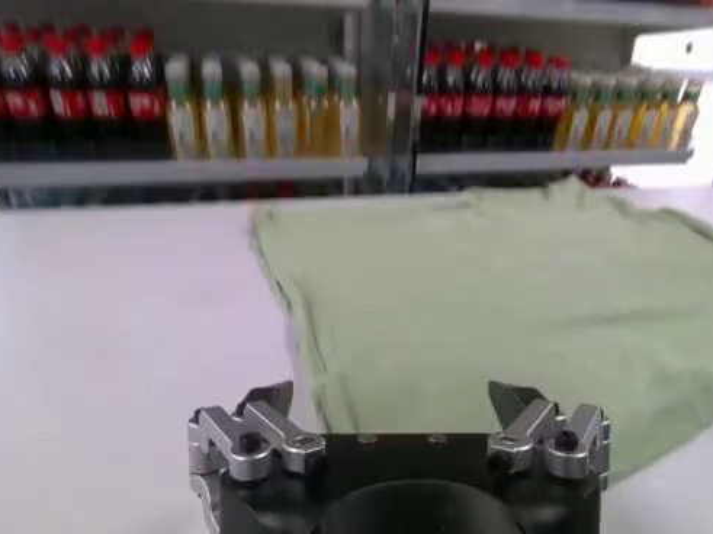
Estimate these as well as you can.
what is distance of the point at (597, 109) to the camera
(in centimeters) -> 125.2 centimeters
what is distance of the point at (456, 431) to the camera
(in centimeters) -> 29.6 centimeters
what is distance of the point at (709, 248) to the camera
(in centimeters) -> 57.5 centimeters
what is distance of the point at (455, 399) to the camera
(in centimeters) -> 32.0 centimeters
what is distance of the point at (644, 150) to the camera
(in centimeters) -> 133.6 centimeters
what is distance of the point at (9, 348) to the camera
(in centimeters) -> 34.5 centimeters
